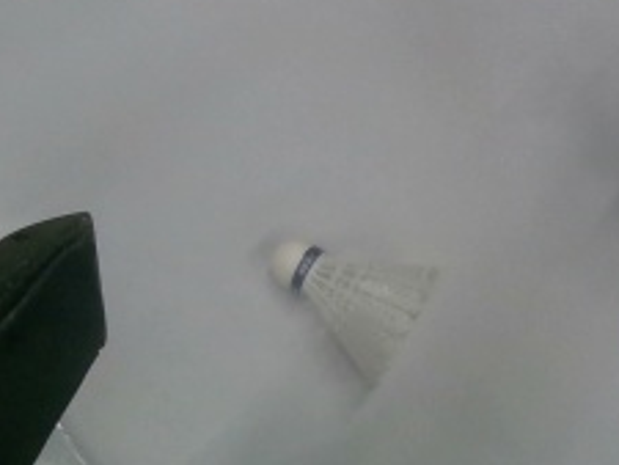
(1) From the camera, how far is the point at [259, 136] (cm)? A rough figure will do. Just the number.
Solution: 35
(2) How much extra depth does the point at [136, 89] have over the point at [39, 381] (cm)? A rough figure will do. Just the number.
Solution: 26
(3) From the viewpoint of this shot, is the point at [240, 293] under 20 centimetres away?
Solution: No
(4) How much distance separates the camera from the point at [34, 433] (cm)? A rough figure will do. Just the number.
Solution: 7
